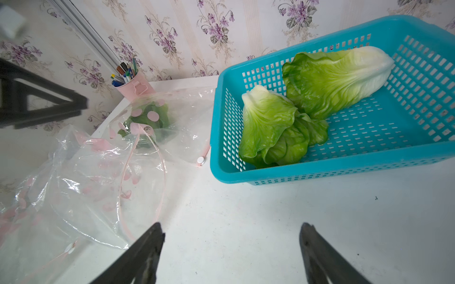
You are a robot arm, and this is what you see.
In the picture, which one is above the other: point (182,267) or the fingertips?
The fingertips
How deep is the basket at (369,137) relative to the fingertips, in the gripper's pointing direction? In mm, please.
Around 192 millimetres
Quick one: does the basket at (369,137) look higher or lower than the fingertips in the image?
Higher
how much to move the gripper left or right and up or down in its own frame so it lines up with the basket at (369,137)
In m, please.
0.243 metres to the right and 0.032 metres down
